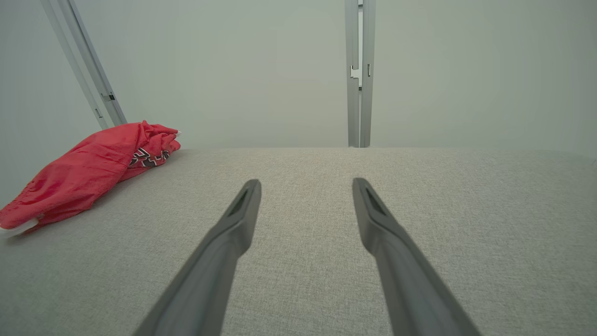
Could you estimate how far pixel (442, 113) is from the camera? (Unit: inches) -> Roughly 27.0 in from the viewpoint.
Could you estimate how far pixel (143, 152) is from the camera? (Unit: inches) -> Roughly 18.9 in from the viewpoint.
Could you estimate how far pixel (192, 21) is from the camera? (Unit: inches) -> Roughly 29.0 in from the viewpoint.
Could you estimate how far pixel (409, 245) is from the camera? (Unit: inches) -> Roughly 2.9 in from the viewpoint.
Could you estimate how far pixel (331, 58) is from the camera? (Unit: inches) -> Roughly 27.4 in from the viewpoint.
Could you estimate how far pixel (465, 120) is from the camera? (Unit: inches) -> Roughly 26.7 in from the viewpoint.
